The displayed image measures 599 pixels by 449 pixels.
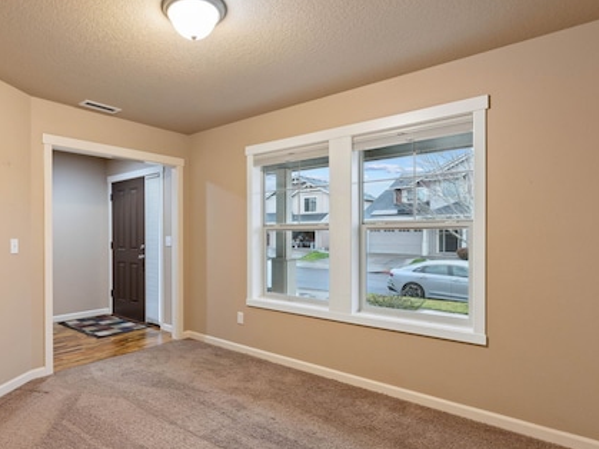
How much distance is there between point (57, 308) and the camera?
17.2 feet

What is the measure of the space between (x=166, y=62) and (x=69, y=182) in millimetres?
3725

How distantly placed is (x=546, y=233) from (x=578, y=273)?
0.28 meters

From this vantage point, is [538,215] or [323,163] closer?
[538,215]

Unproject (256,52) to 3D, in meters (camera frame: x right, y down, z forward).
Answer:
(-0.31, -1.15, 2.69)

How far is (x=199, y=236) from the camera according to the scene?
4.57 m

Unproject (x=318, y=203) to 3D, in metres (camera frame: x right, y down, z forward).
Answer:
(0.15, -0.19, 3.85)

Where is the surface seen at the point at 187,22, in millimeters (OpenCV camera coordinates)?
(-597, -1059, 2060)

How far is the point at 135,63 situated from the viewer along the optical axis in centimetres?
272

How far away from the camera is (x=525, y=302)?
9.04 ft

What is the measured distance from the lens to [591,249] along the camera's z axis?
102 inches

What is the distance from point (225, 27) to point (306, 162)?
1.77 m

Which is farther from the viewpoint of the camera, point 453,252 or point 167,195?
point 167,195

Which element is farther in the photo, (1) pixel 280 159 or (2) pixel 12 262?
(1) pixel 280 159

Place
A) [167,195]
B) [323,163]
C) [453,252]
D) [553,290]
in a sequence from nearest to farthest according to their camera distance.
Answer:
[553,290] < [453,252] < [323,163] < [167,195]

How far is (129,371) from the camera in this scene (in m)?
3.42

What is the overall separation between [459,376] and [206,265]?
2.75 m

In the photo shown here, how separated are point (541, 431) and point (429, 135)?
210 centimetres

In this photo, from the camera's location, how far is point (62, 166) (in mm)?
5362

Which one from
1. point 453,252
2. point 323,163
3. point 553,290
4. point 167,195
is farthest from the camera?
point 167,195

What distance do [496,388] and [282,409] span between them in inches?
56.6

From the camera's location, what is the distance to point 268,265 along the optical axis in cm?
422

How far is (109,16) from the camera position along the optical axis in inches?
83.8
